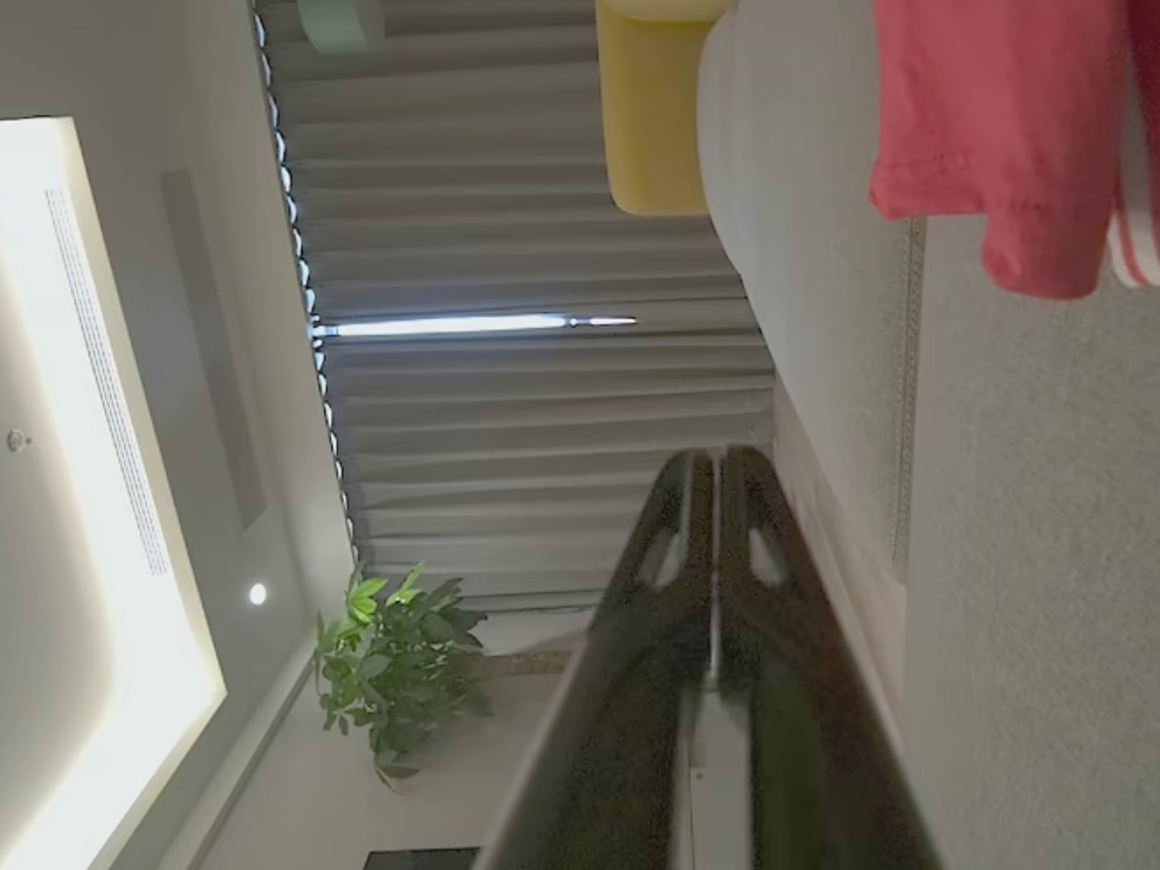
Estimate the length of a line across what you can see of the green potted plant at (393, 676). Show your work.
Actual size ≈ 59.8 cm
Opposite edges: (317, 685), (475, 667)
Size in the image = √((475 - 317)² + (685 - 667)²) = 159 px
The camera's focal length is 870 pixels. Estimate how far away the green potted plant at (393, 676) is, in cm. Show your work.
Depth = focal length · actual size / size in the image = 870 · 59.8 / 159 = 327.2 cm
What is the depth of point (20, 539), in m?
2.615
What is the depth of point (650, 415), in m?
3.955
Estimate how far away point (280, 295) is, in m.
3.633
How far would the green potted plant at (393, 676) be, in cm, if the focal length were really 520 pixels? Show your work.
Depth = focal length · actual size / size in the image = 520 · 59.8 / 159 = 195.6 cm
